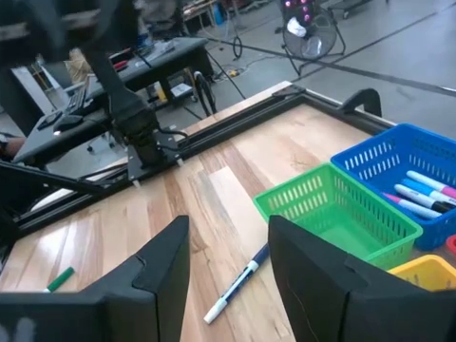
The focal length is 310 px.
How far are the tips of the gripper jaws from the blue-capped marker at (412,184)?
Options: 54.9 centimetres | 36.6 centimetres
36.6 centimetres
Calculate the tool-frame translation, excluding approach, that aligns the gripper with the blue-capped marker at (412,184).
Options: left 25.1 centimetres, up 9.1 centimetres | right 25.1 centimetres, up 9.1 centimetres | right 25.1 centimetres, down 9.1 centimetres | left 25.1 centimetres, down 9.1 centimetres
right 25.1 centimetres, down 9.1 centimetres
